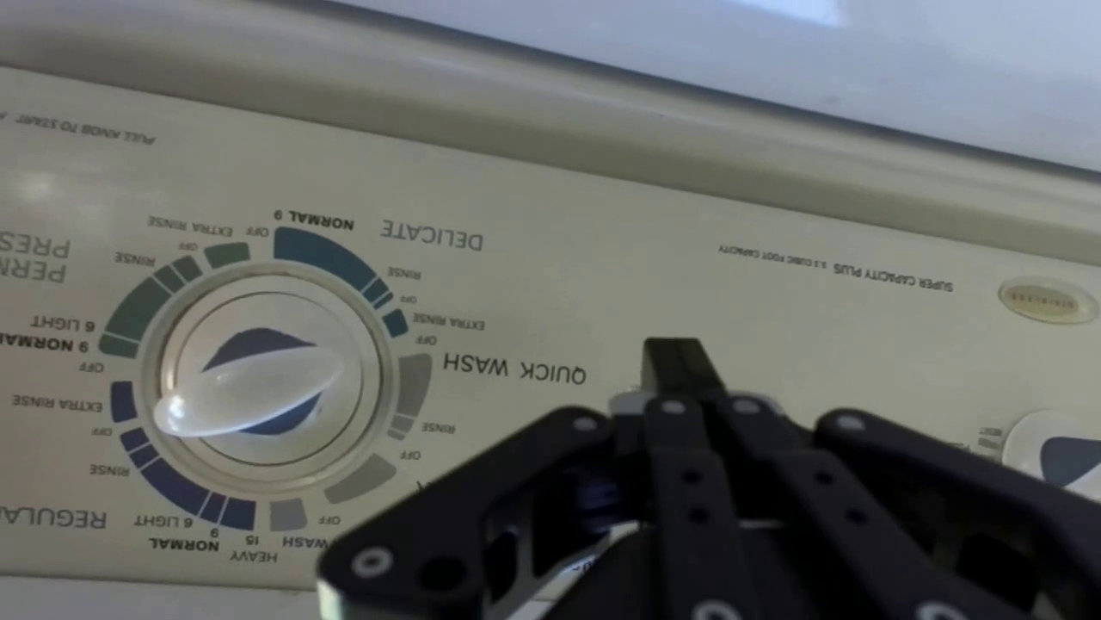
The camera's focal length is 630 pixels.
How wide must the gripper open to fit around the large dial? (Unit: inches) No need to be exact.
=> 4in
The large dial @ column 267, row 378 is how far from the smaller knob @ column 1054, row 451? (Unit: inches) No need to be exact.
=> Roughly 11in in a straight line.
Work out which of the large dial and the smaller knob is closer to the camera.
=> It looks like the large dial is nearer.
